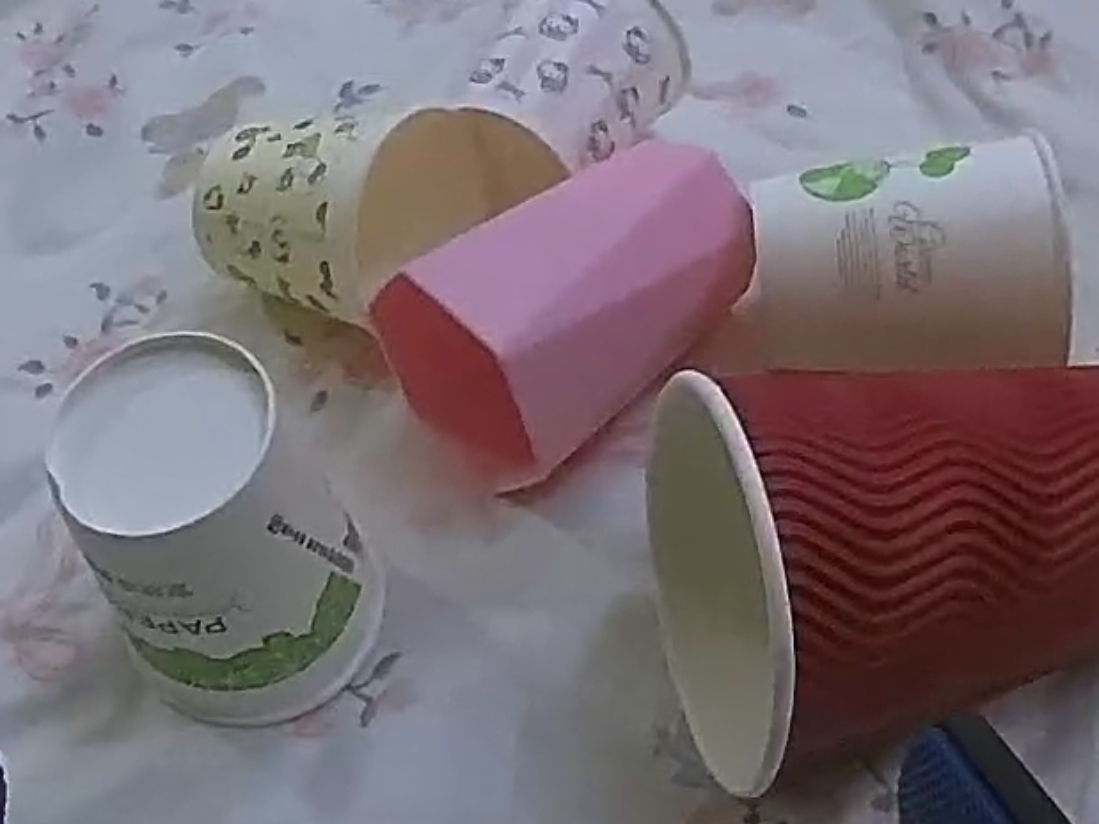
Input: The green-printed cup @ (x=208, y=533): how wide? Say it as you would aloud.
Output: Two inches
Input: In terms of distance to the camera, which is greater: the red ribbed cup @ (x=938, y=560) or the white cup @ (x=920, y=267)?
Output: The white cup
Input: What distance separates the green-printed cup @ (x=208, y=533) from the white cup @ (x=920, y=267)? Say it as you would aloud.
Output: Seven inches
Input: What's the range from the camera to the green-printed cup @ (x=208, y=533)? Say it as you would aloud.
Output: Eight inches
